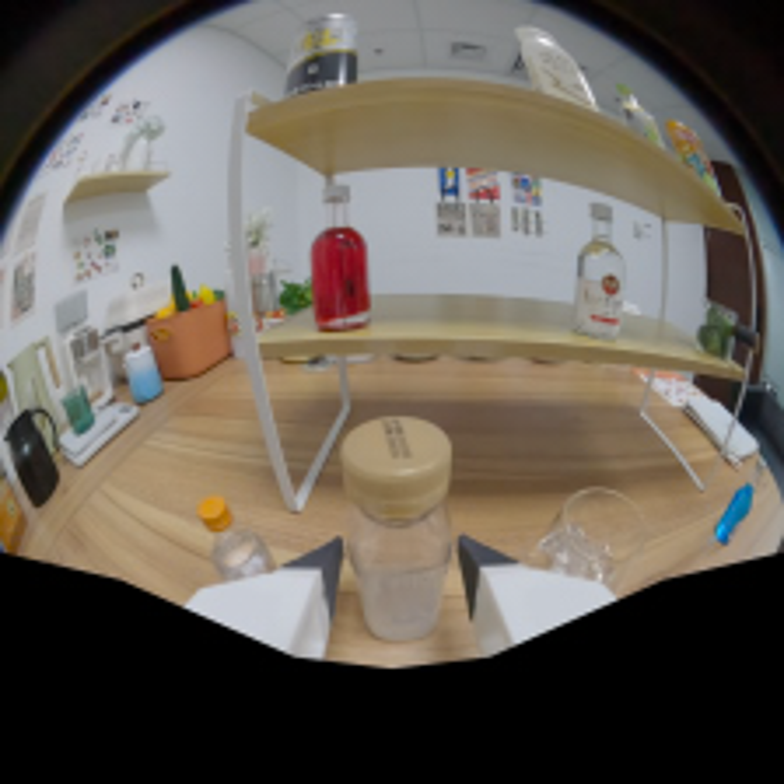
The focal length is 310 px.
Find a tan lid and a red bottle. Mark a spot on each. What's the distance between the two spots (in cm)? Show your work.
Tan lid: pixel (393, 467), depth ≈ 8.9 cm
Red bottle: pixel (337, 253), depth ≈ 17.2 cm
Gap across the image ≈ 11.3 cm
Depth gap = 17.2 − 8.9 = 8.3 cm
Total distance = √(gap across the image² + depth gap²) = √(11.3² + 8.3²) = 14.0 cm
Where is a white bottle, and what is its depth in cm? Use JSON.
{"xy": [600, 292], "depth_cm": 15.9}
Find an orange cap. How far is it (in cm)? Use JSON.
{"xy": [215, 509], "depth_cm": 13.3}
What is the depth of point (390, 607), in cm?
11.5
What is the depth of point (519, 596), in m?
0.07
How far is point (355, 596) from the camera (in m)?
0.18
